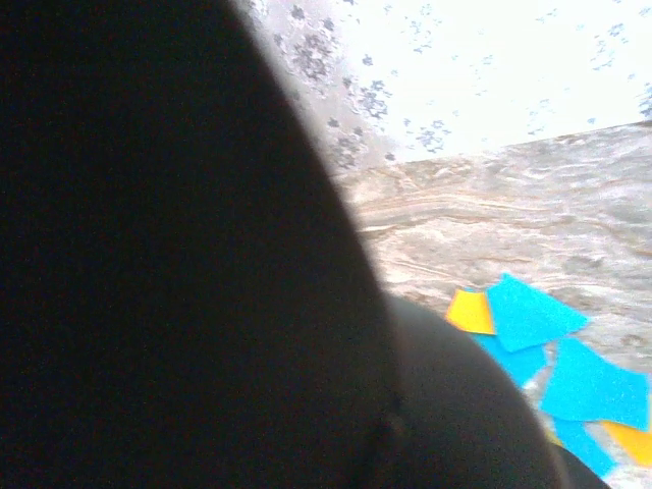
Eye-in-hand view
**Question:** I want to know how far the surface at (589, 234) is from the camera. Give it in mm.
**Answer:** Close to 375 millimeters.

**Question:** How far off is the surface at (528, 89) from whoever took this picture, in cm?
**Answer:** Its depth is about 43.4 centimeters.

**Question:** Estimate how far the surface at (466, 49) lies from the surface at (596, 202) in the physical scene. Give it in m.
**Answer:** Best guess: 0.205 meters.

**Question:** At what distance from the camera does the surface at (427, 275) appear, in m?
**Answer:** Depth: 0.401 meters.

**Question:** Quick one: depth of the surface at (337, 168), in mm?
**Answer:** 540 millimeters or so.

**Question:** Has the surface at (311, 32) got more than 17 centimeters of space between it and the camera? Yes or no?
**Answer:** Yes

